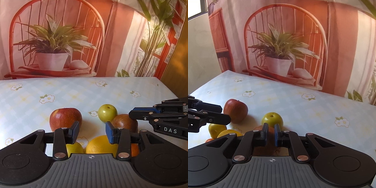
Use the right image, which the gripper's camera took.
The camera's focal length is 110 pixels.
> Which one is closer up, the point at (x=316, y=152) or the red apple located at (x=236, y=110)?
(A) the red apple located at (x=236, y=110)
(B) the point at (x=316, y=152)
(B)
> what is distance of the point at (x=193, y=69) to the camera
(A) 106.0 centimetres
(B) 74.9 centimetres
(B)
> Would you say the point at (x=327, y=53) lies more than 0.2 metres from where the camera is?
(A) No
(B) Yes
(B)
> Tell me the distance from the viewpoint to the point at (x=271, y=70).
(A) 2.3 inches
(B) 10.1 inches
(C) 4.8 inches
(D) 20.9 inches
(D)
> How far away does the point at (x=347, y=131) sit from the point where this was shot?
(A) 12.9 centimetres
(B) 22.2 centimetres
(B)
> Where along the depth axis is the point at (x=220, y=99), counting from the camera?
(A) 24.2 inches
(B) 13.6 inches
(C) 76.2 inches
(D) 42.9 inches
(B)
